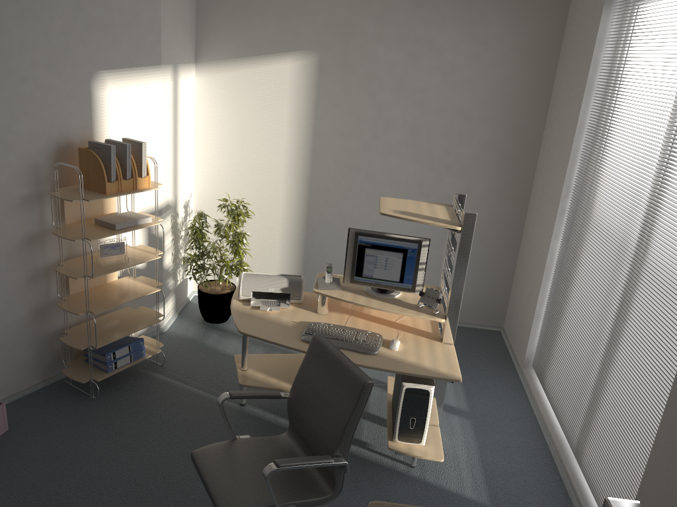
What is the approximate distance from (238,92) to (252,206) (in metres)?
1.02

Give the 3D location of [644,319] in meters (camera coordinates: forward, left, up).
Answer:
(3.01, -1.57, -0.34)

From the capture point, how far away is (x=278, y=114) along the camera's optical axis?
5071 mm

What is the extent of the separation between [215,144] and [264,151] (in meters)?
0.44

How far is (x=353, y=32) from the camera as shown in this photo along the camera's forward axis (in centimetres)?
481

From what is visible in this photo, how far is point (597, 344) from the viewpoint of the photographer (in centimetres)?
355

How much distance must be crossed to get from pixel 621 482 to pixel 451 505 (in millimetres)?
901

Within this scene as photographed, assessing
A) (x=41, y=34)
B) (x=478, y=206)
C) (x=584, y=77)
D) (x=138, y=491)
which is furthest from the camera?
(x=478, y=206)

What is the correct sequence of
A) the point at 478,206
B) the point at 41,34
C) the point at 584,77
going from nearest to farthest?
the point at 41,34 < the point at 584,77 < the point at 478,206

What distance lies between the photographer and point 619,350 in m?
3.24

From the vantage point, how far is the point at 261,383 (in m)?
3.80

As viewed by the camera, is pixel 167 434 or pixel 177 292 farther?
pixel 177 292

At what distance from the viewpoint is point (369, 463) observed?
358 cm

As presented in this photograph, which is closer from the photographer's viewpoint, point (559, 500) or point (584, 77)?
point (559, 500)

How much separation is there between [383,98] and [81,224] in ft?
8.71

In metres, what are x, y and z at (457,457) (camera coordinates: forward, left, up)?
(3.72, -0.76, -1.29)

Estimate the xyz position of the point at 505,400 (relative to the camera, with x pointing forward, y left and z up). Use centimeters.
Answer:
(440, -125, -111)

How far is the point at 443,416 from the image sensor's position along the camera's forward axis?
413cm

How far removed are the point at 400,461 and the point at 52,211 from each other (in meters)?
2.69

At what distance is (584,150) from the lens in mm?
4163

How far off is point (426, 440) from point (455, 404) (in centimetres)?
74

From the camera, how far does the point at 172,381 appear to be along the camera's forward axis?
4221 mm

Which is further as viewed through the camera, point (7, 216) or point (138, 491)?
point (7, 216)
